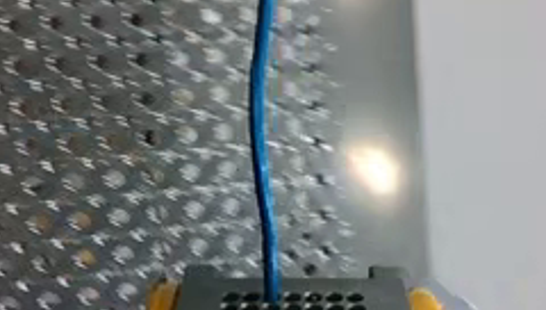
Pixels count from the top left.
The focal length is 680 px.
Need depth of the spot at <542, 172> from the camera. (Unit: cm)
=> 41.6
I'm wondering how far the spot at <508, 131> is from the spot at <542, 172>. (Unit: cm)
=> 3.5
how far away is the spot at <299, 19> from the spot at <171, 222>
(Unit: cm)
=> 12.8
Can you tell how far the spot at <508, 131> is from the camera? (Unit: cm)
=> 40.9
